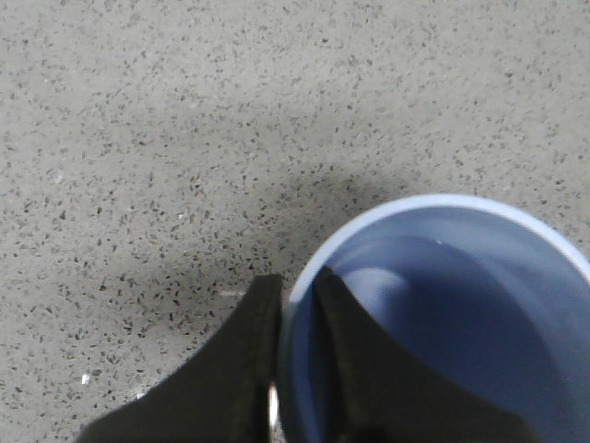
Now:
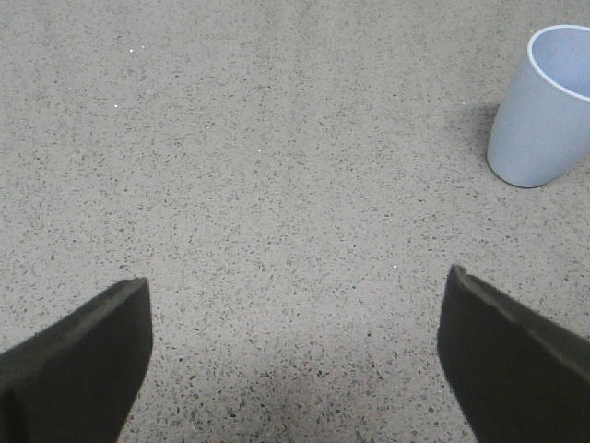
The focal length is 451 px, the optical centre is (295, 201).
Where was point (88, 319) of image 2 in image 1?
on the gripper
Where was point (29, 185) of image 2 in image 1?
out of view
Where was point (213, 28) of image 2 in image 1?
out of view
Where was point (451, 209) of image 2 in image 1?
out of view
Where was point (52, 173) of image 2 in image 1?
out of view
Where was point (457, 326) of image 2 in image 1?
on the gripper
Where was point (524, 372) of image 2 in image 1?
on the gripper
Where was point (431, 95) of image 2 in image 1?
out of view
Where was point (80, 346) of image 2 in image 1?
on the gripper
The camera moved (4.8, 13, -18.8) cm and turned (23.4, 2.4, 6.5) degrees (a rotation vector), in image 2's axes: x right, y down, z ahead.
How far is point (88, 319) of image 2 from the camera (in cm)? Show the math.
Match in image 1: it moves with the camera, so can't triangulate
Depth by eye ≈ 8.4 cm
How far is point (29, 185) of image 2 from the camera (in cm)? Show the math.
Match in image 1: out of view, so can't triangulate
Depth by eye ≈ 34.7 cm
